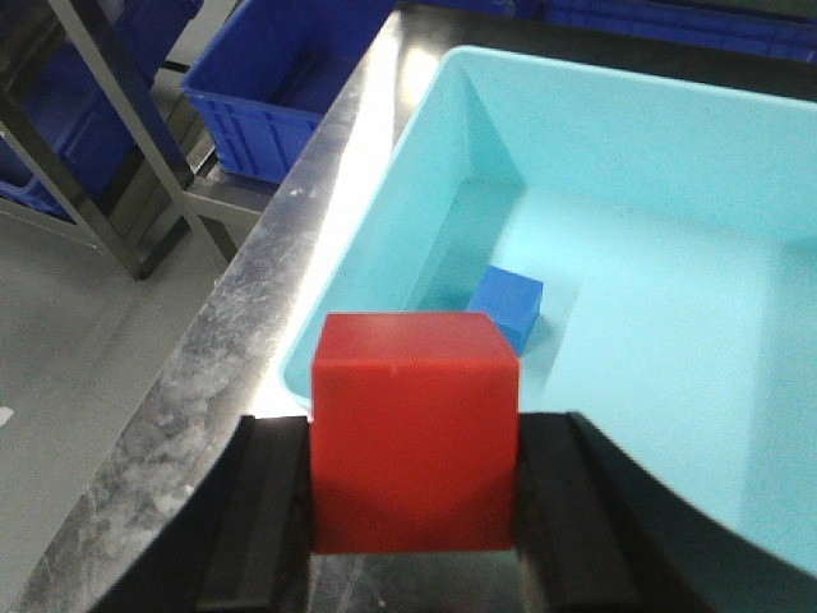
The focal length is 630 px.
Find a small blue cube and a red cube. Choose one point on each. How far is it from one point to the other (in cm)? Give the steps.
Small blue cube: pixel (508, 304), depth ≈ 35.1 cm
Red cube: pixel (415, 428), depth ≈ 10.2 cm
Gap across the image ≈ 5.7 cm
Depth gap = 35.1 - 10.2 = 24.9 cm
Distance = √(gap across the image² + depth gap²) = √(5.7² + 24.9²) = 25.5 cm
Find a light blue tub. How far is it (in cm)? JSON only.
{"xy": [664, 165], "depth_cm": 38.0}
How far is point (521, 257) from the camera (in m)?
0.41
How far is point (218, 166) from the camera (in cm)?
99.4
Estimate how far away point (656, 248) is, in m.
0.40
